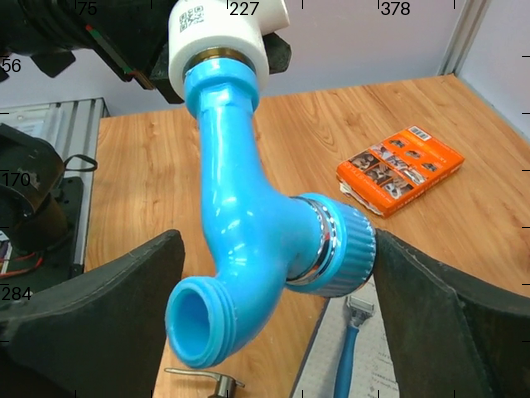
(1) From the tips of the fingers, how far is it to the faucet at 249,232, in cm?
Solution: 5.3 centimeters
